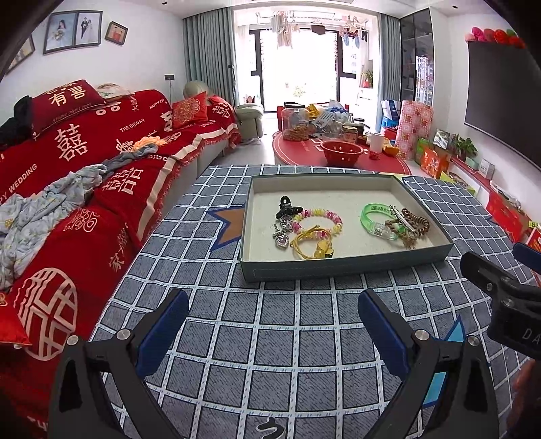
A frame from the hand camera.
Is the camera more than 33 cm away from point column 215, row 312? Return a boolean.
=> false
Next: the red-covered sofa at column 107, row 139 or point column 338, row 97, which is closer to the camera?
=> The closer one is the red-covered sofa at column 107, row 139.
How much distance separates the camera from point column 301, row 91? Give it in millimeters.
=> Maybe 3764 mm.
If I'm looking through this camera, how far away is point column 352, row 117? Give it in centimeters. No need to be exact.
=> I'd estimate 121 cm.
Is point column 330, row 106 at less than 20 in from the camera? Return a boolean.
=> false
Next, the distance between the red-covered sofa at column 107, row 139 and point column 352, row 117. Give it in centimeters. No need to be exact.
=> Estimated: 172 cm.
